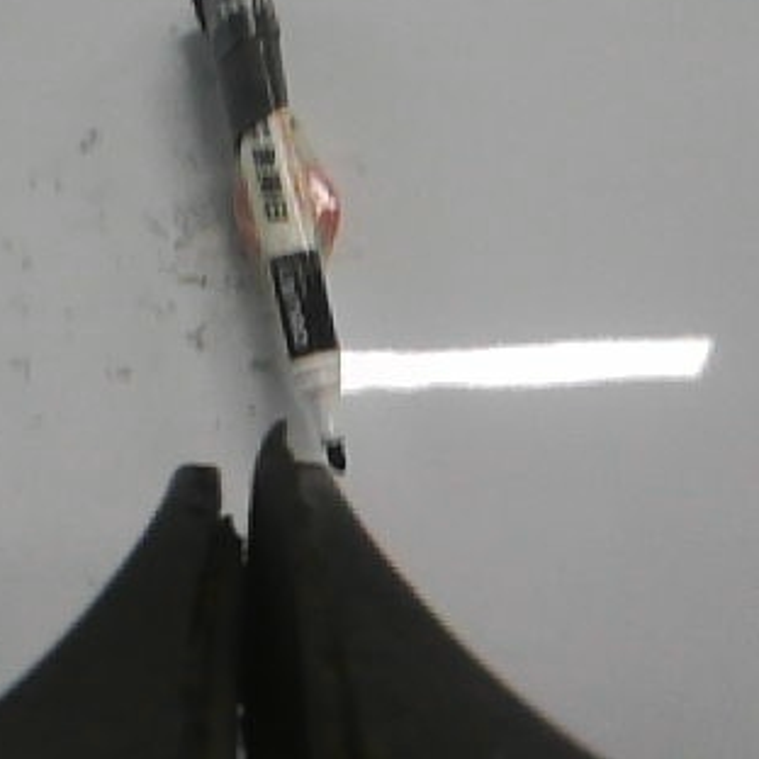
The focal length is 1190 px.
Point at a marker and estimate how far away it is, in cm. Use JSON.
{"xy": [237, 15], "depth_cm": 32.5}
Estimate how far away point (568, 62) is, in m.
0.35
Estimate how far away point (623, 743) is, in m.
0.33
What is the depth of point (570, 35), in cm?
35.6
